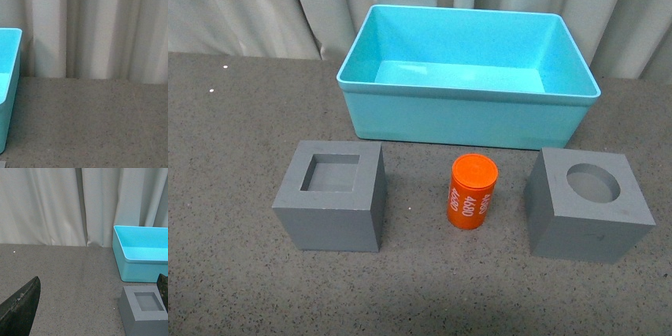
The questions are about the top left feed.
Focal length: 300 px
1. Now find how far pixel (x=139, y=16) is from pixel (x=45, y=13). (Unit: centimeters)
19.1 cm
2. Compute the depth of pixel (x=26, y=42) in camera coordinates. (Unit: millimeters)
614 mm
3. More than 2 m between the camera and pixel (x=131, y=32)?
no
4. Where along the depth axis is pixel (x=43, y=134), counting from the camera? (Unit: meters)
0.479 m
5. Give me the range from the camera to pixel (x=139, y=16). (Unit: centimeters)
61.3 cm
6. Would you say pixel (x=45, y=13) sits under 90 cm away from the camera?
yes
